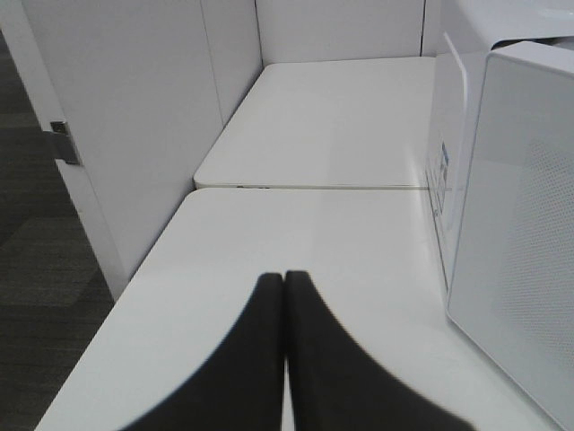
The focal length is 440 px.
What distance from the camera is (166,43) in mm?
583

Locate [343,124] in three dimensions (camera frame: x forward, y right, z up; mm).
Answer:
(780, 102, 126)

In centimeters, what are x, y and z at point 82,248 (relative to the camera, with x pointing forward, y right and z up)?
(172.2, -78.2, -20.2)

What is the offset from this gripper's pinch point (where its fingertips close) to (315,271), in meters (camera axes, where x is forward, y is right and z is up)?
(0.358, 0.032, -0.050)

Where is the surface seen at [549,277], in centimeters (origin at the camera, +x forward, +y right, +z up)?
(28.3, 16.7, -5.1)

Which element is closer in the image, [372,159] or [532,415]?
[532,415]

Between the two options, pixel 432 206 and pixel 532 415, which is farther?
pixel 432 206

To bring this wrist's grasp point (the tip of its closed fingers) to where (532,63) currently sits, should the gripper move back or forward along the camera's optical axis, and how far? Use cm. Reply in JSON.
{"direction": "forward", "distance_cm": 12.0}

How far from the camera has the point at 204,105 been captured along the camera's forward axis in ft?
2.35

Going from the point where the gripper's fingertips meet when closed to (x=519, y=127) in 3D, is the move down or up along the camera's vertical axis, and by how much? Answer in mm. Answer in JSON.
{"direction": "up", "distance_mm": 72}

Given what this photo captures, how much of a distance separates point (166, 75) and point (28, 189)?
75.59 inches

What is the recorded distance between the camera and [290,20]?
104.4 cm

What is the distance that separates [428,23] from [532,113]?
828mm

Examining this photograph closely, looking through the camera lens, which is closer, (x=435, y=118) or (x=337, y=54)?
(x=435, y=118)

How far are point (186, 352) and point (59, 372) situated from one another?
106.3 centimetres

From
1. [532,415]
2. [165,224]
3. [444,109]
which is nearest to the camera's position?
[532,415]

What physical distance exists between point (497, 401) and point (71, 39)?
463 millimetres

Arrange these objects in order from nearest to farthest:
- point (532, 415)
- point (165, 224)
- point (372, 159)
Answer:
point (532, 415)
point (165, 224)
point (372, 159)

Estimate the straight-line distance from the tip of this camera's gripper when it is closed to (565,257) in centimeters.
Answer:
22.3

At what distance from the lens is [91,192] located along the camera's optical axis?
440 mm

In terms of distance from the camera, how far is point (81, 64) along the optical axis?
415mm

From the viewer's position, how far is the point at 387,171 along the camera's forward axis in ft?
2.08

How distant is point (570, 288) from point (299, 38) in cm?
91.4

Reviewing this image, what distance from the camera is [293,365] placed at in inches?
3.29

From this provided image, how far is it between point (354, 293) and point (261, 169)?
0.29 meters

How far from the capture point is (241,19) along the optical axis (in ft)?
2.99

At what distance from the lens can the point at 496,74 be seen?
0.27 meters
